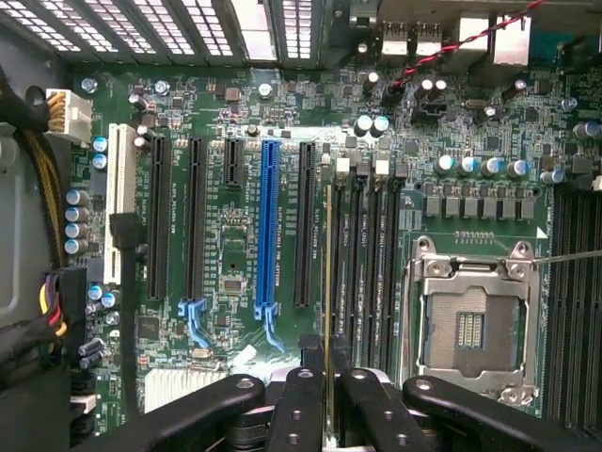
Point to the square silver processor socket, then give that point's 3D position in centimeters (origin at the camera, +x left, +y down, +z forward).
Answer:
(469,325), at (-9.5, 5.3, 20.6)

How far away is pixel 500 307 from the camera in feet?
0.675

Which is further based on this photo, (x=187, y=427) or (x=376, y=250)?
(x=376, y=250)

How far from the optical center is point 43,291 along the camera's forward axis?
182 mm

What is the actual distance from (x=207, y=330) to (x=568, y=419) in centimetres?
20.9

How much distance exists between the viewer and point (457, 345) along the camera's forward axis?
0.206 meters

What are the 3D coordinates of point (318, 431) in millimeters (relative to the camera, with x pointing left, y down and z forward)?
(-4, 42, 77)

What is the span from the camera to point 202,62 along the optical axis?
0.669ft

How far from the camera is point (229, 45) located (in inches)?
7.28

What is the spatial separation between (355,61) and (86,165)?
16.4 cm

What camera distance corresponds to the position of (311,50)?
0.186 meters

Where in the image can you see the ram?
(326,282)

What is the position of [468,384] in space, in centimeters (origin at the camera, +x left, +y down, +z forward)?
(-9.4, 8.6, 20.5)

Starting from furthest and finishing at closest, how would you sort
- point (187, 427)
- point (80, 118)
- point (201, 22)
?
point (80, 118)
point (201, 22)
point (187, 427)

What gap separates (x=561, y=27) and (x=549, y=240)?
0.366ft

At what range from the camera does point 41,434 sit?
169 millimetres

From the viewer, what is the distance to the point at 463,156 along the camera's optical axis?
0.207 meters

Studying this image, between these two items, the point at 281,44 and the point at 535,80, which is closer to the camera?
the point at 281,44

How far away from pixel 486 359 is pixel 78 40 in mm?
275
